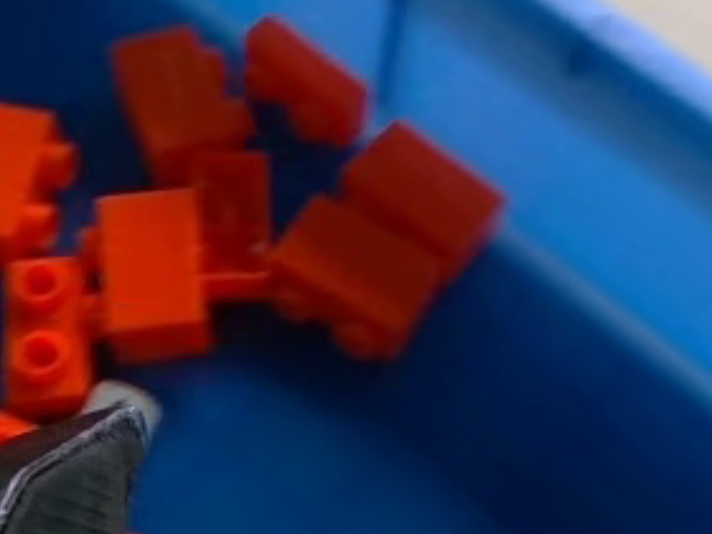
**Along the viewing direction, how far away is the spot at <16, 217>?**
around 20.3cm

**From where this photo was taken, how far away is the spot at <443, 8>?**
around 19.6cm

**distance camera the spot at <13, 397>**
around 18.9cm

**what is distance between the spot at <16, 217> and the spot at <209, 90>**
around 5.0cm

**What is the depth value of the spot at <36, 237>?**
around 20.8cm

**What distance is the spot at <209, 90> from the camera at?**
around 22.4cm

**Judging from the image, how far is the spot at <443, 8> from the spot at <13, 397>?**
around 10.9cm

